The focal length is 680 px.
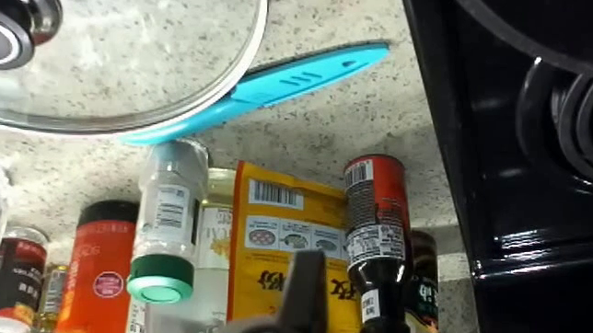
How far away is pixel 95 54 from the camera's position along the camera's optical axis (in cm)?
43.5

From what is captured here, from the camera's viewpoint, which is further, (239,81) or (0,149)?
(0,149)

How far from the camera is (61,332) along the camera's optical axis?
0.51 meters

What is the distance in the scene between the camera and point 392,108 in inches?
18.43

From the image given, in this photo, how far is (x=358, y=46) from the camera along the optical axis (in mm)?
419

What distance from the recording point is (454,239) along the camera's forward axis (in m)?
0.61

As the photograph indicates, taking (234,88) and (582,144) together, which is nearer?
(582,144)

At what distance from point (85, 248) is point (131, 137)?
0.11m

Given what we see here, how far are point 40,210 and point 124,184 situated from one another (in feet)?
0.28

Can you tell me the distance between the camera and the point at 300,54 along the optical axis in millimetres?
429

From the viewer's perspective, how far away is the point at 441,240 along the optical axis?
60.7cm

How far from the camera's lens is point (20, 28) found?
34.2 centimetres

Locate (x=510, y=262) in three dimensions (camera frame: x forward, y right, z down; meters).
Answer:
(0.533, 0.175, 0.079)

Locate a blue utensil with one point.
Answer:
(308, 77)

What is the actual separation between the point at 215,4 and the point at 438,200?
264 mm

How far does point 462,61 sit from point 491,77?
0.90 inches

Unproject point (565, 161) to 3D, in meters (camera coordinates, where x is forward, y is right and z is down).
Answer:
(0.431, 0.178, -0.004)
